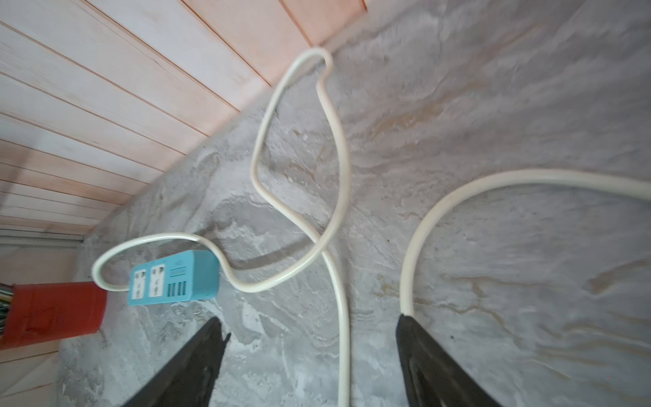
How long is a straight line from the fingertips to the blue power strip located at (179, 277), in centimeters? A rough figure will do.
22 centimeters
